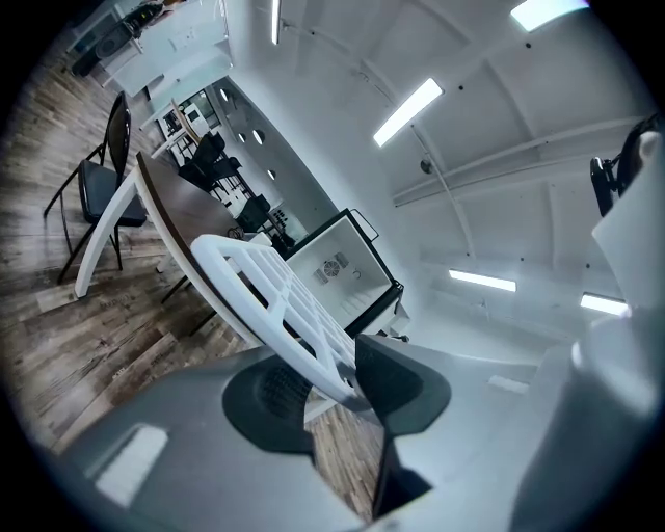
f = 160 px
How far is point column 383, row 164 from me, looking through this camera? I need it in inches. 109.6 inches
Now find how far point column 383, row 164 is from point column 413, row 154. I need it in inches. 27.3 inches
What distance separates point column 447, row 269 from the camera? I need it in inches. 117.4 inches
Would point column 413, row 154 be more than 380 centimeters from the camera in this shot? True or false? false
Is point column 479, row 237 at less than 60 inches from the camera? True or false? false
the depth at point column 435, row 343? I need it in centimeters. 280.1 centimeters
